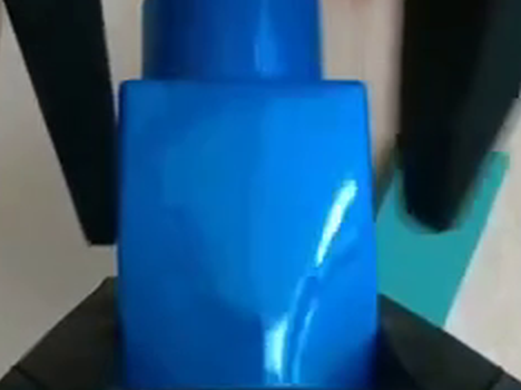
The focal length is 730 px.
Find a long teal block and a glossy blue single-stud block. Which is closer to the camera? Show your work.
Long teal block: at (421, 257), depth ≈ 16.1 cm
Glossy blue single-stud block: at (243, 170), depth ≈ 8.5 cm
Compare the depths: 8.5 < 16.1
Answer: glossy blue single-stud block
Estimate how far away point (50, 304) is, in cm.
16.2
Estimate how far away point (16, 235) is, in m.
0.167
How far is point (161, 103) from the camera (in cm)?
8.7
